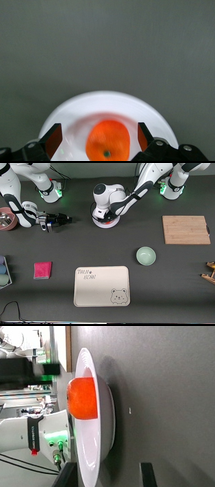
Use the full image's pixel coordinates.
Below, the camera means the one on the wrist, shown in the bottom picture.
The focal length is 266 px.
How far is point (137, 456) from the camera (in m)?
0.304
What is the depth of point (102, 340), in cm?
43.6
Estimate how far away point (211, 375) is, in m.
0.167
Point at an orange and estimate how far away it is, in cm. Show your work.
Pixel: (83, 398)
Opposite edges: (80, 377), (83, 419)
Size in the image = √((83 - 80)² + (419 - 377)²) = 42 px
True size ≈ 6.2 cm
Distance from the camera = focal length × true size / size in the image = 266 × 6.2 / 42 = 39.3 cm
